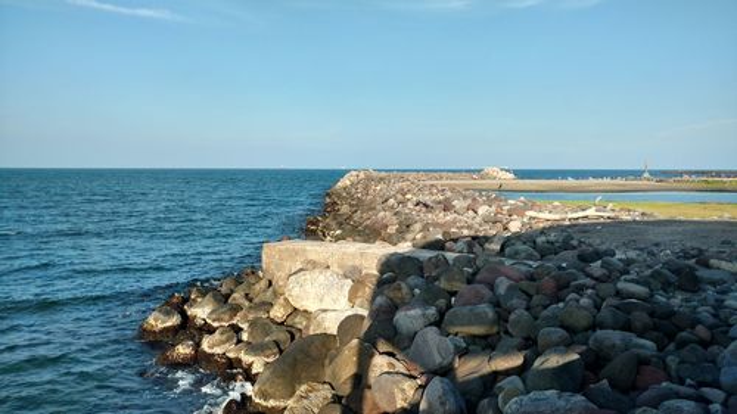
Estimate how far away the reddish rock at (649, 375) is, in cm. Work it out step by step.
Edges: (636, 377), (667, 377)
Actual size ≈ 33.5 cm
Apparent size = 667 - 636 = 31 px
Focal length ≈ 580 px
Depth = focal length · actual size / apparent size = 580 · 33.5 / 31 = 626.8 cm
